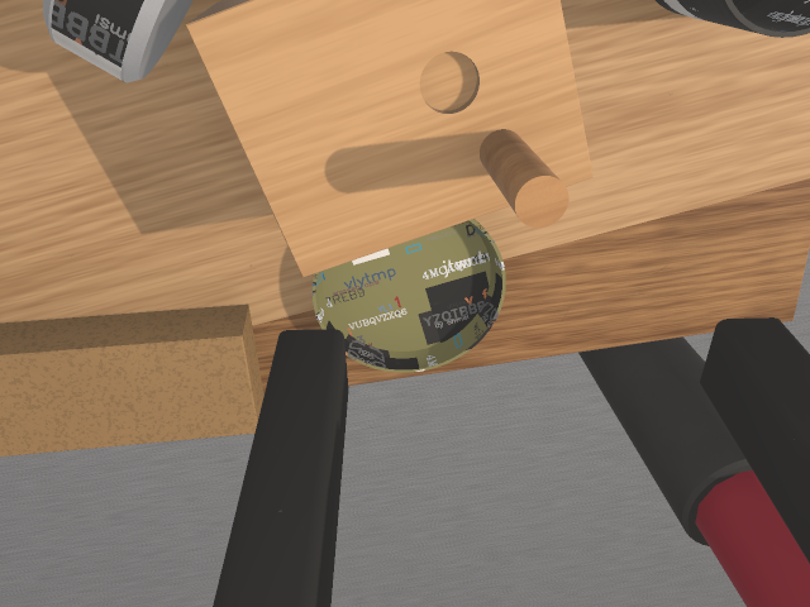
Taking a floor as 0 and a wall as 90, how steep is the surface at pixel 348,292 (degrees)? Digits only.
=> 0
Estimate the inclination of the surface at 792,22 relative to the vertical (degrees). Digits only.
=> 0
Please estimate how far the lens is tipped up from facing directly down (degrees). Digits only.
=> 30
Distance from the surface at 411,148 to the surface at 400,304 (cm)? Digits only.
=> 13.6
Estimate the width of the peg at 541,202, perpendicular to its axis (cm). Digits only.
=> 1.8
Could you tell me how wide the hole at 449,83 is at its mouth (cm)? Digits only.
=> 2.3
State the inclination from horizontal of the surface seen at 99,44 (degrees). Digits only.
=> 40
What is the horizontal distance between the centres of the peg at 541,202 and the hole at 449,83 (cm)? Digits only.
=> 3.4
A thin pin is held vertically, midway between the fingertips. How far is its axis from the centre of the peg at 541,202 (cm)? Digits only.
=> 3.8
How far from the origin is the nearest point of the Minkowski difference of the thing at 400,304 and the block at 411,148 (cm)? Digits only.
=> 0.5
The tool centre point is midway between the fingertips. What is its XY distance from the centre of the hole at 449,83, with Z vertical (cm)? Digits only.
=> 1.8
